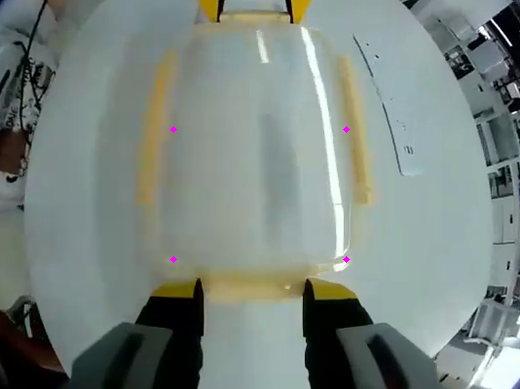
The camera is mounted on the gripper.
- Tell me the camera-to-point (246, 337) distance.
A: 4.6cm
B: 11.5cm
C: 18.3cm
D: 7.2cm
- C: 18.3cm
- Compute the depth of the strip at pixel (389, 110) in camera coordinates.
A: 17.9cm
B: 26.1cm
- B: 26.1cm
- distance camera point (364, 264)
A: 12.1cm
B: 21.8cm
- B: 21.8cm
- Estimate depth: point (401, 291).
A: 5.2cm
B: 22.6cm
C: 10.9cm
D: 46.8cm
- B: 22.6cm
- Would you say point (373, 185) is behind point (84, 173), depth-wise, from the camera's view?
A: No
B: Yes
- B: Yes
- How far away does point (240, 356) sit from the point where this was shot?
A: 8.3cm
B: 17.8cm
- B: 17.8cm
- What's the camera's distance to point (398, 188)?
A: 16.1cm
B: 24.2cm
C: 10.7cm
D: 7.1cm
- B: 24.2cm
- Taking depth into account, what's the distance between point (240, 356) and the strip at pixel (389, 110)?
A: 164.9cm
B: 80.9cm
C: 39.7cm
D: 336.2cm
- C: 39.7cm
